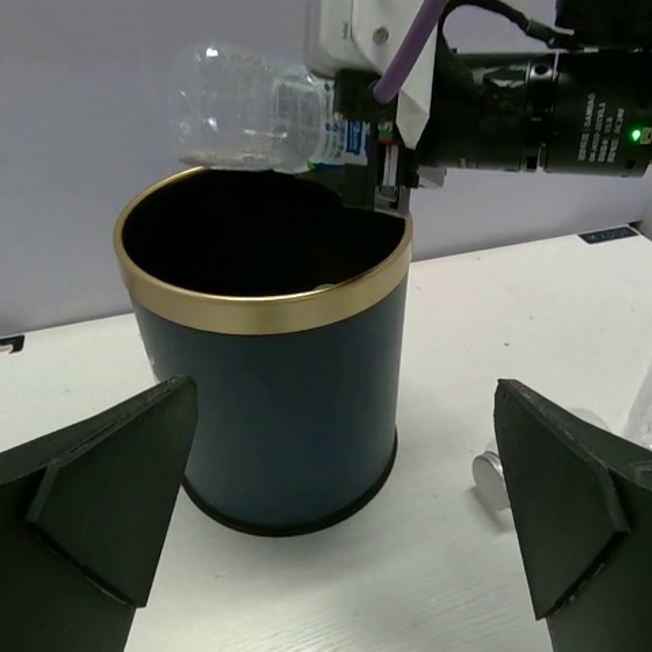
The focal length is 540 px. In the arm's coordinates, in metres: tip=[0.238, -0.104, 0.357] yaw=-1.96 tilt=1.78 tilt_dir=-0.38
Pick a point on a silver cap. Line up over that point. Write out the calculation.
Silver cap: at (491, 477)
Going straight down, the gripper lands: below the image
Gap right in the image: about 0.137 m
Gap up in the image: about 0.191 m
Image right, in the arm's axes = (cos(yaw), sin(yaw)) = (cos(-1.96), sin(-1.96)) = (-0.379, -0.925)
Image up, in the arm's axes = (-sin(yaw), cos(yaw)) = (0.925, -0.379)
Move = gap right * image right + gap up * image up = 0.137 * (-0.379, -0.925) + 0.191 * (0.925, -0.379) = (0.125, -0.199) m
Goal = tip + move = (0.238, -0.104) + (0.125, -0.199) = (0.363, -0.303) m
Length of the move = sqrt(0.125^2 + (-0.199)^2) = 0.235 m
Lined up before the move (within 0.02 m)? 0.235 >= 0.02, so no
